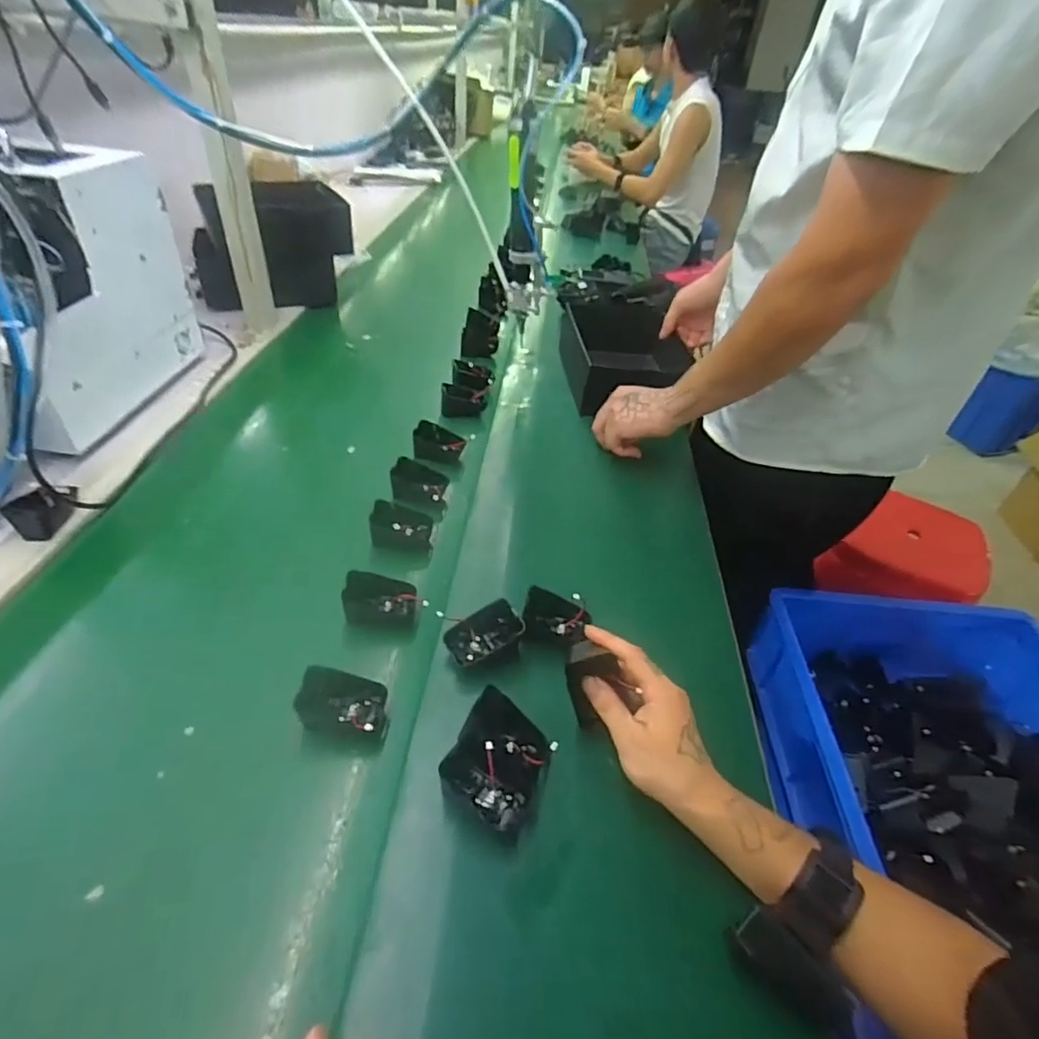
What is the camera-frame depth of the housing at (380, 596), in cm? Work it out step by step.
Opposite edges: (341, 599), (418, 599)
True size across the view ≈ 7.5 cm
Size in pixels = 418 - 341 = 77 px
Focal length ≈ 570 px
Distance from the camera = focal length × true size / size in pixels = 570 × 7.5 / 77 = 55.5 cm
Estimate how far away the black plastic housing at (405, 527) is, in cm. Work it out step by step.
Opposite edges: (368, 526), (434, 526)
True size across the view ≈ 7.2 cm
Size in pixels = 434 - 368 = 66 px
Distance from the camera = focal length × true size / size in pixels = 570 × 7.2 / 66 = 62.2 cm
